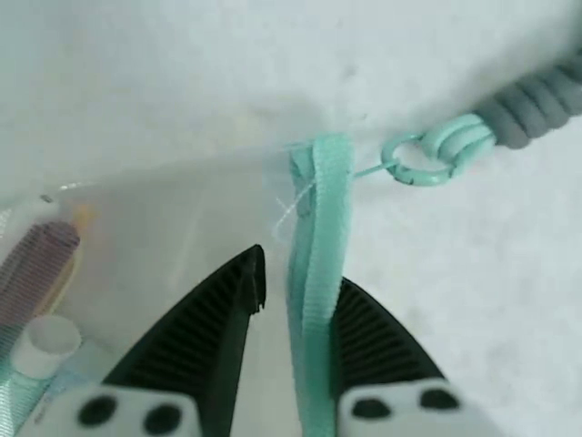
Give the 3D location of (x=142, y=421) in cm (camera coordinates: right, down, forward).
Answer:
(-2.7, 3.5, 7.1)

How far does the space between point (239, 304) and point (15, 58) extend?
0.100 m

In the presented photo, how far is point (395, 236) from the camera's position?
5.93 inches

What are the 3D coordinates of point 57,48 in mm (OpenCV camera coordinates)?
(-72, -51, 122)

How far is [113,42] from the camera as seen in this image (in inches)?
4.77

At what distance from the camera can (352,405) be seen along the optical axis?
0.076 meters

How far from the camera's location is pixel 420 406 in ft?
0.249

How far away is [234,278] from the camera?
0.119m

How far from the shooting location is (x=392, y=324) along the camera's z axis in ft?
0.335

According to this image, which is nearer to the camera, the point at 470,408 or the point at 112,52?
the point at 470,408

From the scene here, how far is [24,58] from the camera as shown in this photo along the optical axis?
0.123 m

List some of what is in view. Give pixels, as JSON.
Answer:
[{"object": "grey-and-teal coiled cord", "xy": [518, 113]}, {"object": "teal ring", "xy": [409, 164]}]

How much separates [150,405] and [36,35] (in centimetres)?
11.1

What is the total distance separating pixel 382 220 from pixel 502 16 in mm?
72

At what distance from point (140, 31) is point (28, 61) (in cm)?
3.7

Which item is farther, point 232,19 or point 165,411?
point 232,19

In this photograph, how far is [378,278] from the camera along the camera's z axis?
0.158m
